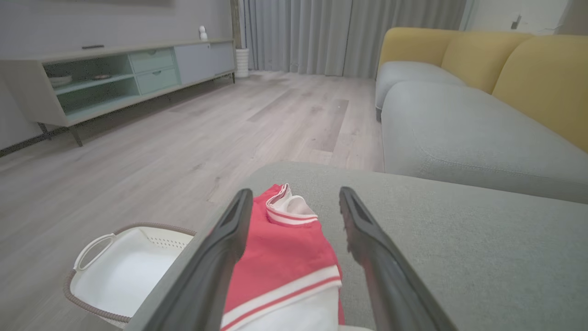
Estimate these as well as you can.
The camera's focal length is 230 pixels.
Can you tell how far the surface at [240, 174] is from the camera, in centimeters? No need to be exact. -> The depth is 112 centimeters.
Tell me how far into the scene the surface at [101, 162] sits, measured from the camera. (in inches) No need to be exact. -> Roughly 47 inches.
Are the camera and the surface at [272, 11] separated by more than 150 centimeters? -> Yes
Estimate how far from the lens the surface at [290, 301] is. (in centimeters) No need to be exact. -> Maybe 20 centimeters.
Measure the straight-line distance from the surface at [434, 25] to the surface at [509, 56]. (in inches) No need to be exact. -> roughly 88 inches
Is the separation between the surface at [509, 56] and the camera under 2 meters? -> Yes
